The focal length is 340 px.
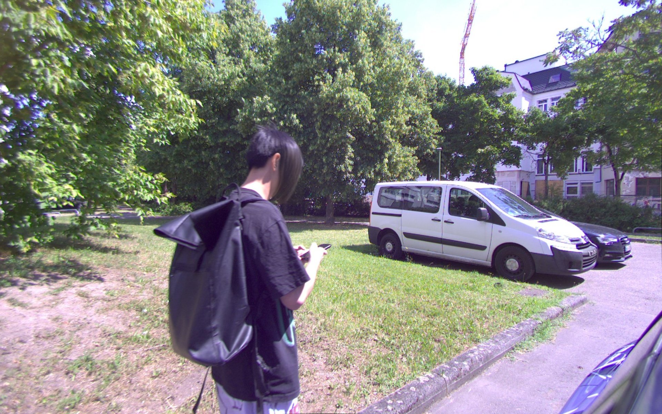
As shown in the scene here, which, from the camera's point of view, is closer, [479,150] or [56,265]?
[56,265]

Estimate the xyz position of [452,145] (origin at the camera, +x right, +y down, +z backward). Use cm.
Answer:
(857, -377, -2320)

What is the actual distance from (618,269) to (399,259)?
14.8 feet

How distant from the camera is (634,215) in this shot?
17.2 m

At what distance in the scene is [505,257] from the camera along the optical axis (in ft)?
21.2

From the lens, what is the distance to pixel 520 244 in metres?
6.29

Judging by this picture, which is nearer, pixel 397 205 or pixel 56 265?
pixel 56 265

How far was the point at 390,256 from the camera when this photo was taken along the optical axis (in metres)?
8.62

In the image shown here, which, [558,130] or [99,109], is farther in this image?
[558,130]

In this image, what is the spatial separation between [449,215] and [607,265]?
386 centimetres

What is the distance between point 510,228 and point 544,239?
57 centimetres

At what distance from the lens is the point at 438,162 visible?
2392 centimetres

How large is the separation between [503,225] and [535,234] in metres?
0.57

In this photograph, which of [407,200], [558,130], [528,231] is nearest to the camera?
[528,231]

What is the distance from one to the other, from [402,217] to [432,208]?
828 mm

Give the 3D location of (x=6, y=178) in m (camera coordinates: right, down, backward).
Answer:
(-3.08, -0.23, -3.30)

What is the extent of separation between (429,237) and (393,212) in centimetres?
124

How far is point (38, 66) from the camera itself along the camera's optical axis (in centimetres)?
237

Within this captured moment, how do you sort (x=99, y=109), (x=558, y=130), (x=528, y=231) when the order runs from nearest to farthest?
1. (x=99, y=109)
2. (x=528, y=231)
3. (x=558, y=130)

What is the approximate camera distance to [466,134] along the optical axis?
23609mm

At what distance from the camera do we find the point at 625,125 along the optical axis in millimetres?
16867

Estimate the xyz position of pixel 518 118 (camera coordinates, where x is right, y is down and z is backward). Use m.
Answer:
(10.99, -4.67, -19.64)

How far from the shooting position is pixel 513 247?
20.8 feet
